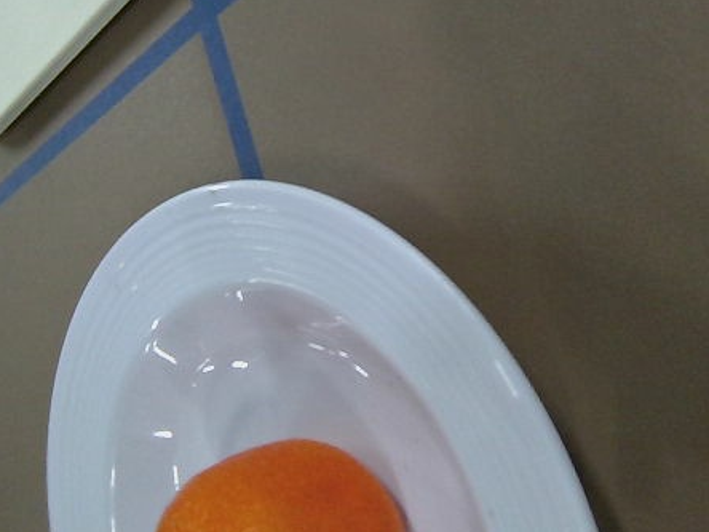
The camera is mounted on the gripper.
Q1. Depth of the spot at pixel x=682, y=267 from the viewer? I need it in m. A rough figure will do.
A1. Approximately 0.17m.

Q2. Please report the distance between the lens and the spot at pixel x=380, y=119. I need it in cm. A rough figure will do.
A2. Approximately 22cm.

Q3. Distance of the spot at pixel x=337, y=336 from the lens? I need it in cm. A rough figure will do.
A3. Approximately 21cm.

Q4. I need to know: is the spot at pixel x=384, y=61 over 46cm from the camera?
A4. No.

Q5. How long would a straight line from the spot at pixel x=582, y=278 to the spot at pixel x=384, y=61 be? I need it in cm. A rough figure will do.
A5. Approximately 9cm.

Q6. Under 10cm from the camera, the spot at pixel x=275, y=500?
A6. No.

